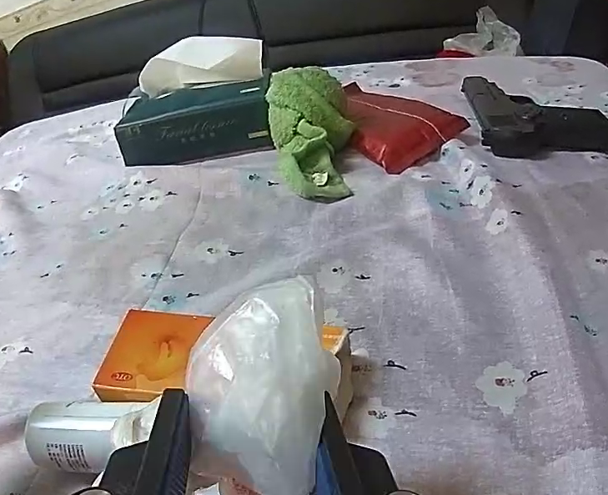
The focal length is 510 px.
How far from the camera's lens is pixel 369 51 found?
4.370 ft

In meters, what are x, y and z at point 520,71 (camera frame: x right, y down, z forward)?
(0.252, -0.201, 0.528)

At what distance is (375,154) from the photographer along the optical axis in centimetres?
38.6

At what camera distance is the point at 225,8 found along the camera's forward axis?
4.574 feet

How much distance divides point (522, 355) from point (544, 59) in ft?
1.603

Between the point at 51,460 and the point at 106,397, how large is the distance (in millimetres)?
36

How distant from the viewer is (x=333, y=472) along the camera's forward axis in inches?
3.30

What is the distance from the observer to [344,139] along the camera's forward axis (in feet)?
1.308

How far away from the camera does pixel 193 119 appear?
430mm

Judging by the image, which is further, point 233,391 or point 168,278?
point 168,278

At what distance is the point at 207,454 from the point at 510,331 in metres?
0.169

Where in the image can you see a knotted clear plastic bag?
(272, 389)

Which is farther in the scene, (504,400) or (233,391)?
(504,400)

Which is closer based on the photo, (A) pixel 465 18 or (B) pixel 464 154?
(B) pixel 464 154

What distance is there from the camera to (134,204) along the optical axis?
397 mm

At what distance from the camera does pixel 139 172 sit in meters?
0.429

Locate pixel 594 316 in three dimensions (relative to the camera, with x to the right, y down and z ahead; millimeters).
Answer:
(144, 32, 222)

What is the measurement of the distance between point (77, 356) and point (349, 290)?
0.151 metres
